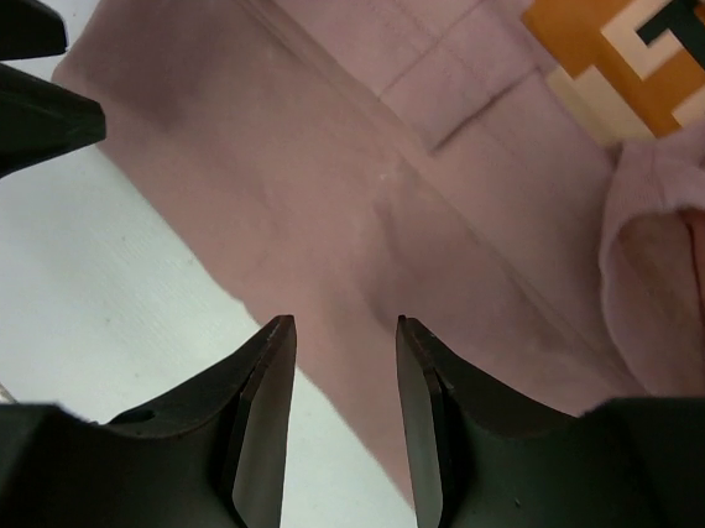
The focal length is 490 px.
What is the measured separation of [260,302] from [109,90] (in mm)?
109

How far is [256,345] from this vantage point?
0.373ft

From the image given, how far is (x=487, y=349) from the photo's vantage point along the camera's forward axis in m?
0.20

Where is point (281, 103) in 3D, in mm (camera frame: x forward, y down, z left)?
(184, -61, 27)

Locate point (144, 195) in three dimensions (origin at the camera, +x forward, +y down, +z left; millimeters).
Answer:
(218, -31, 94)

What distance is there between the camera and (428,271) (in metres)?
0.19

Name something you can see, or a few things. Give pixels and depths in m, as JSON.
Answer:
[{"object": "orange chest graphic", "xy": [626, 50], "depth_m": 0.149}]

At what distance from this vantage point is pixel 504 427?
0.211 ft

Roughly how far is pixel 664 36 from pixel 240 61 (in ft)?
0.46

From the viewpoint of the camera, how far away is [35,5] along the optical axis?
0.14 m

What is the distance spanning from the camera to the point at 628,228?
0.512 feet

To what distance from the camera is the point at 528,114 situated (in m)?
0.16

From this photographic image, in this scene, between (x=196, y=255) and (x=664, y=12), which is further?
(x=196, y=255)

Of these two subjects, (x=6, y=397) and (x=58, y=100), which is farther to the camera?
(x=6, y=397)

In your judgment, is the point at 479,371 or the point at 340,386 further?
the point at 340,386

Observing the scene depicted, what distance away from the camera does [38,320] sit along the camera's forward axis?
0.931 ft

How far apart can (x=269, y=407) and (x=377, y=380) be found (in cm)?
12.7

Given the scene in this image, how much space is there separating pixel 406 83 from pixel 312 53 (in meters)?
0.04
